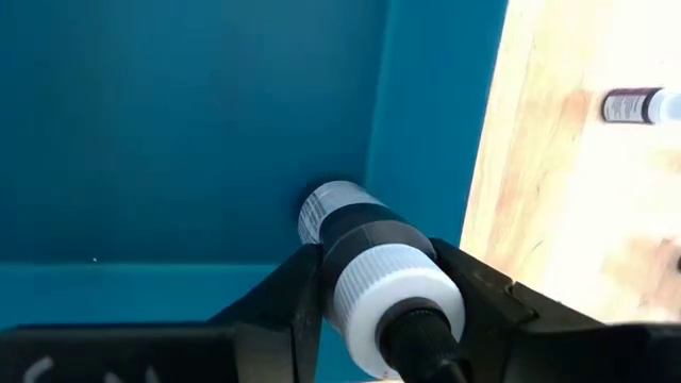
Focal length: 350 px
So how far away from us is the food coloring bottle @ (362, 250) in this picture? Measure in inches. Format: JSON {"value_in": 3.4}
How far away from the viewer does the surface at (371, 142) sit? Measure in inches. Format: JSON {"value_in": 6.0}
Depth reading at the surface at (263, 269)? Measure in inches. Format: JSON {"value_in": 6.0}
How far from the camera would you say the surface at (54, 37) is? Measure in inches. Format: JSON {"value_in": 4.3}
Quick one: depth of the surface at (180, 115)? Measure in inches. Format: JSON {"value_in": 5.0}
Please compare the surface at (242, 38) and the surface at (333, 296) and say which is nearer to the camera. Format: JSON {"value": "surface at (333, 296)"}
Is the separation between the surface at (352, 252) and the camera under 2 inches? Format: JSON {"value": false}
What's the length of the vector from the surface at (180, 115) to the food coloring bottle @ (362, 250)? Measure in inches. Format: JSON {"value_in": 3.4}
